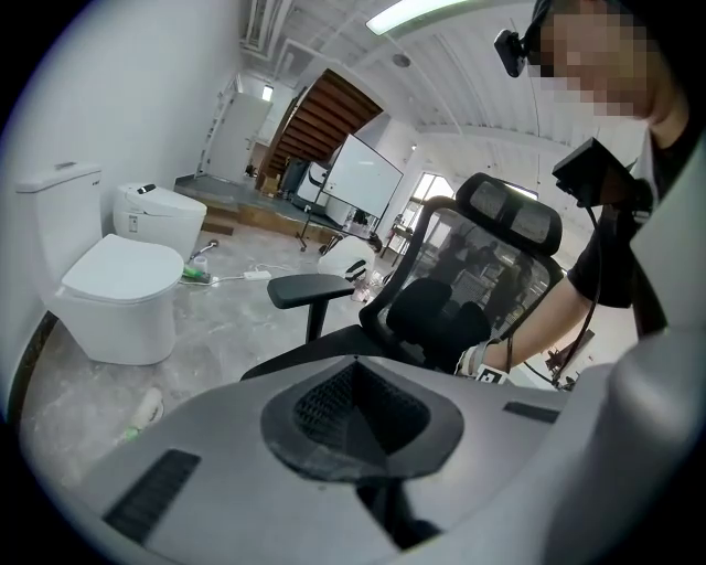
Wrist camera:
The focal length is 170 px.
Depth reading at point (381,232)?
That's 344 centimeters.
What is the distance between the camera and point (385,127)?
237 centimeters from the camera.
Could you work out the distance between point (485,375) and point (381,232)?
I'd say 338 centimeters.
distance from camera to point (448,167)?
That's 332 centimeters.
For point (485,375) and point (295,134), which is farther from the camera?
Point (295,134) is further away.
